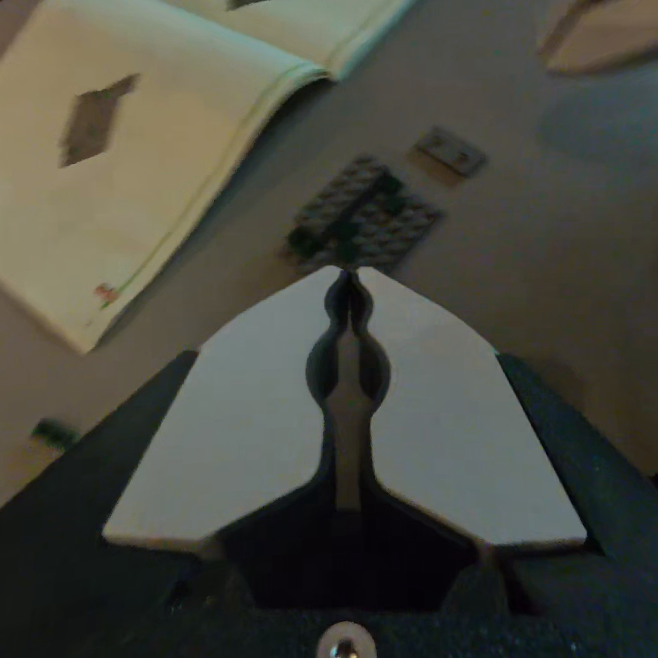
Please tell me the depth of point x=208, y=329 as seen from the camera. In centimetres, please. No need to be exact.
23 centimetres
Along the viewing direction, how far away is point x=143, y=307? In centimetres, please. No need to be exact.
24 centimetres
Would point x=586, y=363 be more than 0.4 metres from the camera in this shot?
No
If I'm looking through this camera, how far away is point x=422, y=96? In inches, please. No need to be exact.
10 inches
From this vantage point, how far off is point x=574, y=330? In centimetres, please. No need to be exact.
20 centimetres
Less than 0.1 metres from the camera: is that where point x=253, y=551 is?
Yes
